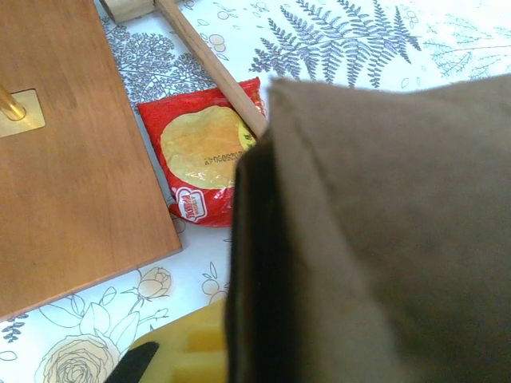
Query: Which side of the frame, right or left, would you cut away to lose the wooden mallet while keeping the red snack packet at <200, 137>?
[A] right
[B] left
Result: B
Query: If I crop the image to keep only what lies left of the gripper, will the wooden mallet still be in the crop?
[A] yes
[B] no
Result: A
Query: Were this image turned on its side counterclockwise, would the red snack packet at <200, 137> be shown above or below the wooden block at <85, 219>?
[A] above
[B] below
Result: A
Query: Were the wooden block at <85, 219> moved across to the gripper's other side, would it appear right of the gripper in the image?
[A] no
[B] yes
Result: B
Query: In top-left-origin pixel coordinates, is the y of the wooden mallet minus the y of the red snack packet at <200, 137> negative or positive?
[A] negative
[B] positive
Result: A
